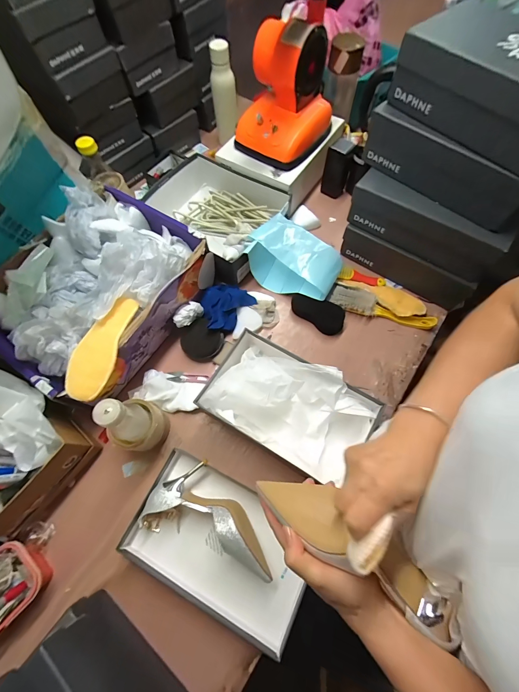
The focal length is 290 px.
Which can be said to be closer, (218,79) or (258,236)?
(258,236)

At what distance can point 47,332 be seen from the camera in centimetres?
49.9

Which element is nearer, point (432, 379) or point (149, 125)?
point (432, 379)

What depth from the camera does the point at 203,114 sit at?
2.862ft

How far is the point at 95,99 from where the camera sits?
0.66 metres

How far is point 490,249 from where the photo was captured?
513 mm

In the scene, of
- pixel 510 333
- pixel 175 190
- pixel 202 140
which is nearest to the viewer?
pixel 510 333

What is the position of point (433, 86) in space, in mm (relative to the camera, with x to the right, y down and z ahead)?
(278, -415, 462)

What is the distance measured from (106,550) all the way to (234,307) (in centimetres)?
52.3

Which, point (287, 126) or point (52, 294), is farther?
point (287, 126)

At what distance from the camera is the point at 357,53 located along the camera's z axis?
0.72m

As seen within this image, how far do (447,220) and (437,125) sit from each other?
153 millimetres

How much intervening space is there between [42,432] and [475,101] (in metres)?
0.83

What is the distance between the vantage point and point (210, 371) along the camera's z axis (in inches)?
24.73

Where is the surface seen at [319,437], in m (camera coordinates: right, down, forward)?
(0.112, 0.171, 0.539)

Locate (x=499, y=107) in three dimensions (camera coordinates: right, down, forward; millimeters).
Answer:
(346, -345, 418)

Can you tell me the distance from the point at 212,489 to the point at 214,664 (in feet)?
0.81

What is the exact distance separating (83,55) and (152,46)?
164 millimetres

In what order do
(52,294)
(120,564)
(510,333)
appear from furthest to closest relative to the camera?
(52,294)
(120,564)
(510,333)

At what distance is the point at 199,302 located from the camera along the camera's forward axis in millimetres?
652

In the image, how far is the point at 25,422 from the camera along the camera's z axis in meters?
0.45

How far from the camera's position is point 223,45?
2.284 ft

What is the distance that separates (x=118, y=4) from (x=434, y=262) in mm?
825
